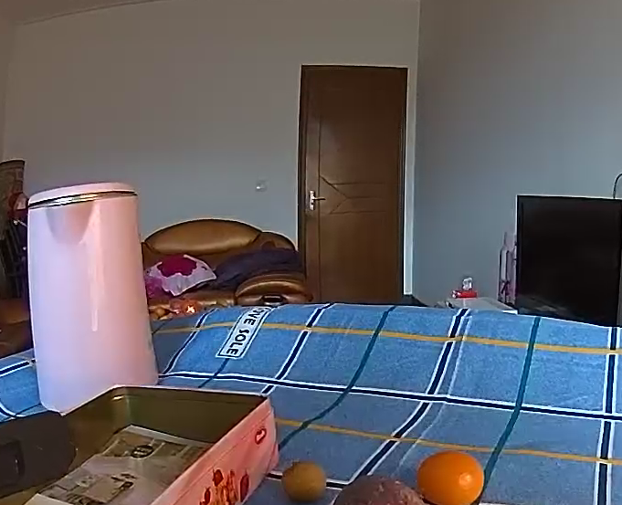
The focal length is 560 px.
<question>Calculate the distance from the surface at x=247, y=269 to the surface at x=614, y=116. Give it in feet.</question>
<answer>They're about 8.4 feet apart.</answer>
<question>What's the camera depth reading for the surface at x=556, y=144? Give it in feet.</question>
<answer>Looks like 7.4 feet.</answer>
<question>Camera-wise, the surface at x=570, y=41 or the surface at x=401, y=78, which is closer?</question>
<answer>The nearer one is the surface at x=570, y=41.</answer>
<question>Kindly provide the distance between the surface at x=554, y=114 and the surface at x=263, y=380. Give it in feet.</question>
<answer>Close to 7.2 feet.</answer>
<question>What's the distance between the surface at x=570, y=41 and the surface at x=556, y=144? Give it in feet.</question>
<answer>~1.6 feet</answer>
<question>Need the closer of the surface at x=263, y=380 and the surface at x=554, y=114 to the camera.</question>
<answer>The surface at x=263, y=380.</answer>
<question>How far away from the viewer does the surface at x=614, y=116 sit? Give it in feet.</question>
<answer>Estimated at 6.0 feet.</answer>
